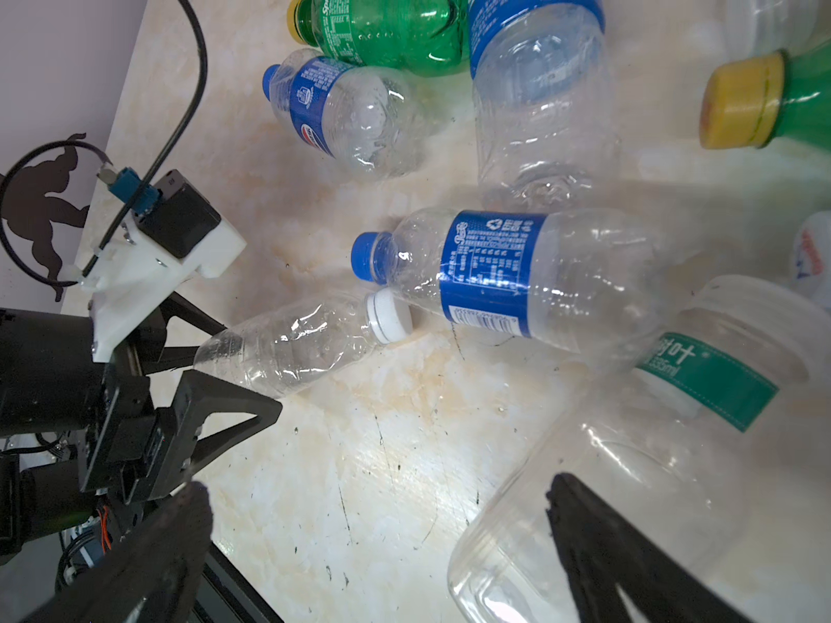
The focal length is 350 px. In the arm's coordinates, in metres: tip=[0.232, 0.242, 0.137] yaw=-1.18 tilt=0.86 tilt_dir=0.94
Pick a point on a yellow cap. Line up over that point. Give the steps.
Yellow cap: pixel (741, 105)
Spot straight below the gripper: (490, 436)
Offset right in the picture ≈ 0.114 m
Offset up in the picture ≈ 0.122 m
Picture right, in the arm's axes = (cos(yaw), sin(yaw)) = (cos(-1.18), sin(-1.18)) = (0.381, -0.925)
Picture up, in the arm's axes = (-sin(yaw), cos(yaw)) = (0.925, 0.381)
Move = offset right × picture right + offset up × picture up = 0.114 × (0.381, -0.925) + 0.122 × (0.925, 0.381) = (0.156, -0.059) m
Target = tip + move = (0.232, 0.242) + (0.156, -0.059) = (0.388, 0.183) m
Length of the move = √(0.156² + (-0.059)²) = 0.167 m
Lined up already (within 0.02 m)? 0.167 ≥ 0.02, so no
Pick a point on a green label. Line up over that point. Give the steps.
Green label: pixel (717, 379)
Spot straight below the gripper: (490, 436)
Offset right in the picture ≈ 0.092 m
Offset up in the picture ≈ 0.028 m
Picture right, in the arm's axes = (cos(yaw), sin(yaw)) = (cos(-1.18), sin(-1.18)) = (0.381, -0.925)
Picture up, in the arm's axes = (-sin(yaw), cos(yaw)) = (0.925, 0.381)
Move = offset right × picture right + offset up × picture up = 0.092 × (0.381, -0.925) + 0.028 × (0.925, 0.381) = (0.061, -0.074) m
Target = tip + move = (0.232, 0.242) + (0.061, -0.074) = (0.293, 0.168) m
Length of the move = √(0.061² + (-0.074)²) = 0.096 m
Lined up already (within 0.02 m)? 0.096 ≥ 0.02, so no
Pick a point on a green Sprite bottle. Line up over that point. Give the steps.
Green Sprite bottle: pixel (409, 35)
Spot straight below the gripper: (490, 436)
Offset right in the picture ≈ -0.017 m
Offset up in the picture ≈ 0.218 m
Picture right, in the arm's axes = (cos(yaw), sin(yaw)) = (cos(-1.18), sin(-1.18)) = (0.381, -0.925)
Picture up, in the arm's axes = (-sin(yaw), cos(yaw)) = (0.925, 0.381)
Move = offset right × picture right + offset up × picture up = -0.017 × (0.381, -0.925) + 0.218 × (0.925, 0.381) = (0.195, 0.099) m
Target = tip + move = (0.232, 0.242) + (0.195, 0.099) = (0.427, 0.341) m
Length of the move = √(0.195² + 0.099²) = 0.219 m
Lined up already (within 0.02 m)? 0.219 ≥ 0.02, so no
